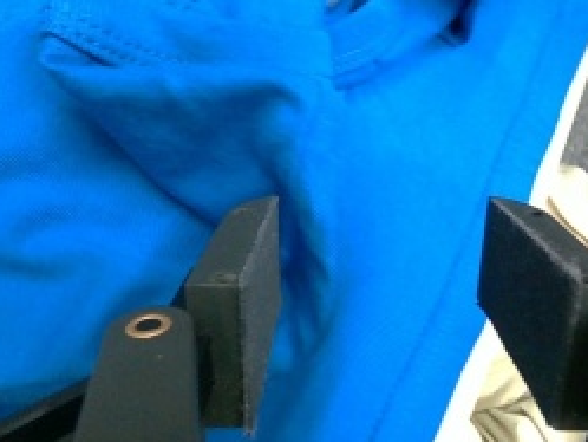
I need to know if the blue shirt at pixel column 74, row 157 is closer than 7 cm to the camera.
No

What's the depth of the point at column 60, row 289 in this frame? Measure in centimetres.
13.1

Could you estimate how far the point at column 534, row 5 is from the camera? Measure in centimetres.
22.2

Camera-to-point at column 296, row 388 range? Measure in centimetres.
14.5

